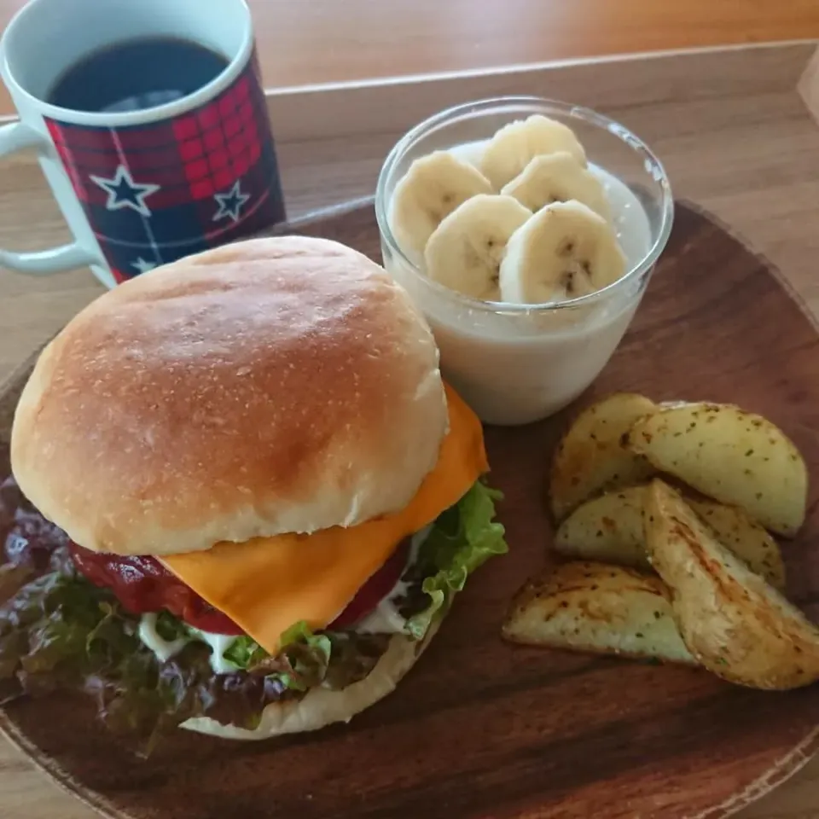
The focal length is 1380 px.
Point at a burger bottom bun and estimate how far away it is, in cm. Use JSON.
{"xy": [325, 699], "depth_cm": 34.0}
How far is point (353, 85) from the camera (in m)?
0.485
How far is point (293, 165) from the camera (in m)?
0.469
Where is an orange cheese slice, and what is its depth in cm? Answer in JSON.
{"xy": [326, 553], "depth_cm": 32.4}
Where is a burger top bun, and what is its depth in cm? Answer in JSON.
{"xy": [233, 401], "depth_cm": 30.7}
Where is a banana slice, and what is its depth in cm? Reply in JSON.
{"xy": [560, 256], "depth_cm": 35.2}
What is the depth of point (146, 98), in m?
0.382
